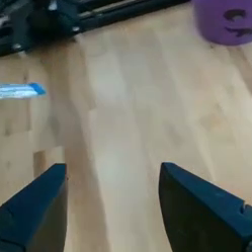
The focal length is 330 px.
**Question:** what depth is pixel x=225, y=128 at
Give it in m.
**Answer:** 0.44 m

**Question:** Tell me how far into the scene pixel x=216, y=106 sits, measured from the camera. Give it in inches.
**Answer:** 18 in

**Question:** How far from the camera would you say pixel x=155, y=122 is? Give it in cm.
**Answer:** 46 cm

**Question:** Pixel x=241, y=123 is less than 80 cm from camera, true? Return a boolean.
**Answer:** true

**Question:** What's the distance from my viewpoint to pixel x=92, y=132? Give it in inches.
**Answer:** 18 in

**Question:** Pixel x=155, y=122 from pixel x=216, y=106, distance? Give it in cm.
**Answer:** 8 cm

